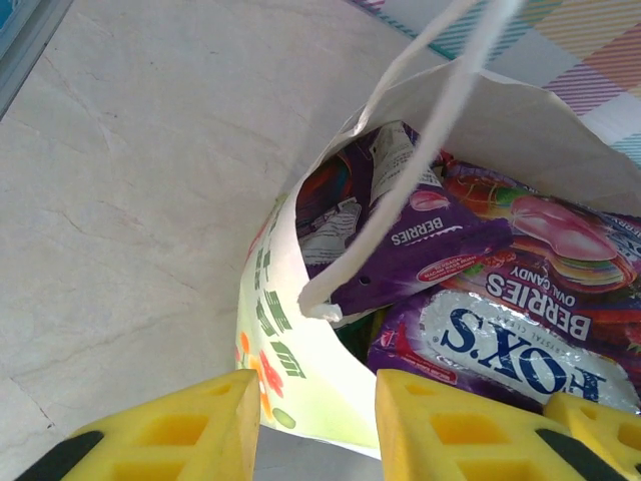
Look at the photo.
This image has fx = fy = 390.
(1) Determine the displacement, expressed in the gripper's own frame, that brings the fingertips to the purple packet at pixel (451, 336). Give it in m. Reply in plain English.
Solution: Shift 0.056 m to the right, 0.035 m down and 0.062 m forward.
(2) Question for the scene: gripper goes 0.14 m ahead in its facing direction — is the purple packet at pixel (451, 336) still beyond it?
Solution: no
